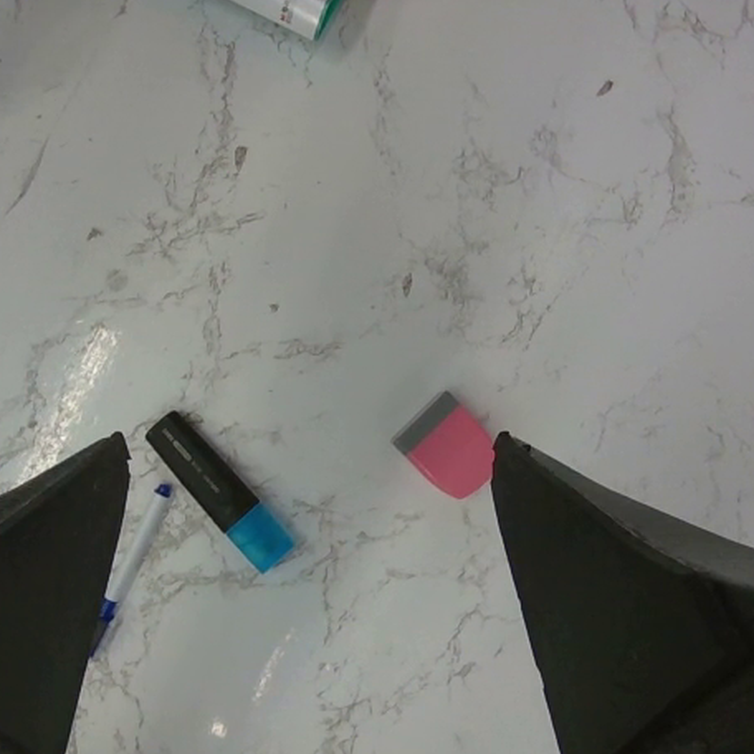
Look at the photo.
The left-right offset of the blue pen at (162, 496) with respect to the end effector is 8.6 cm to the left.
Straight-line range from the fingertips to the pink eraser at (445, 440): 22.8 cm.
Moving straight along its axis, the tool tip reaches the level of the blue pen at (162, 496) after 10.5 cm.
